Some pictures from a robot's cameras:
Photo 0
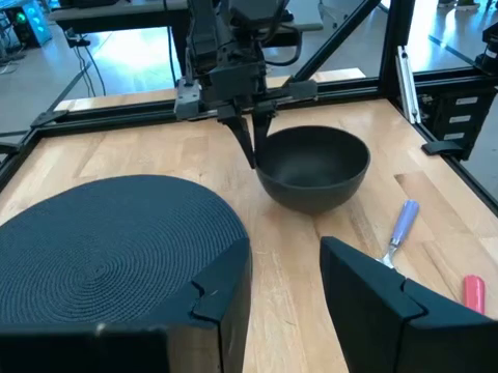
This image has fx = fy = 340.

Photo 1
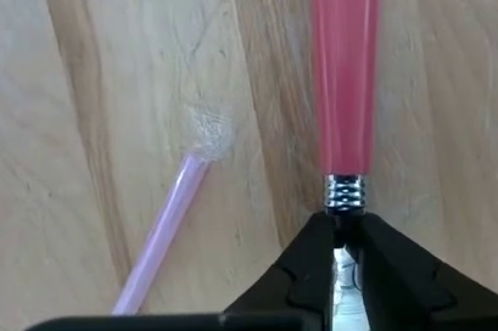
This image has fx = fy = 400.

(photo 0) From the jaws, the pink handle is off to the right as seen in the photo.
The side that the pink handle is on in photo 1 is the right.
